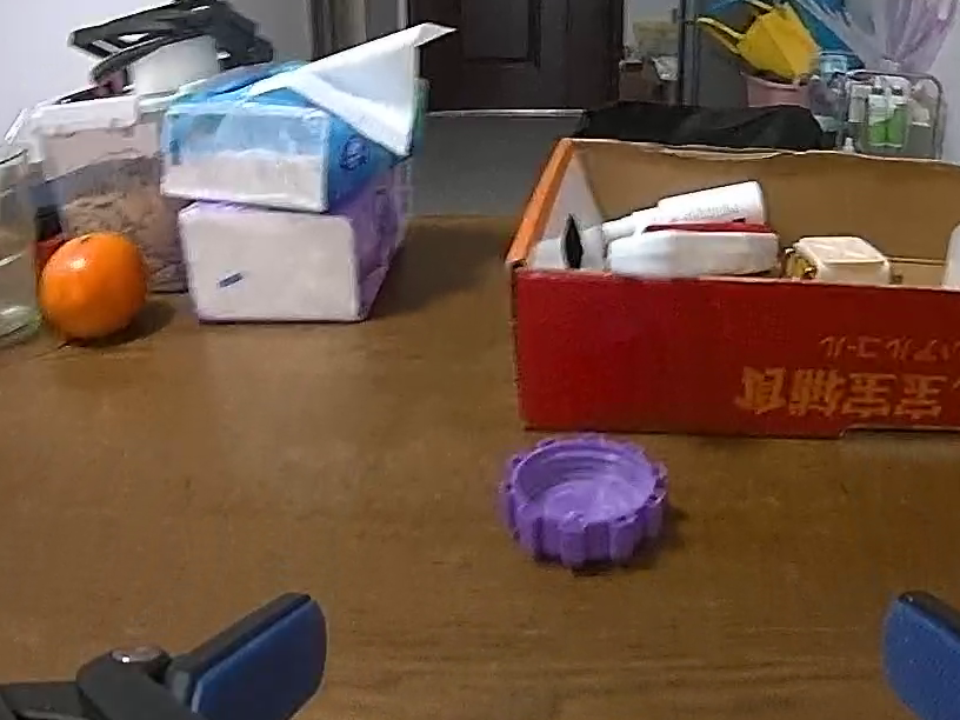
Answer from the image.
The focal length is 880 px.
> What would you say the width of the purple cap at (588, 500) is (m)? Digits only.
0.054
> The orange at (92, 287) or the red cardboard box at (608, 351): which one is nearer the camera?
red cardboard box
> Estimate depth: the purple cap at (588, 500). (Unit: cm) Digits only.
29.8
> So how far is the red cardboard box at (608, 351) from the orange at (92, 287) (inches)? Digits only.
11.4
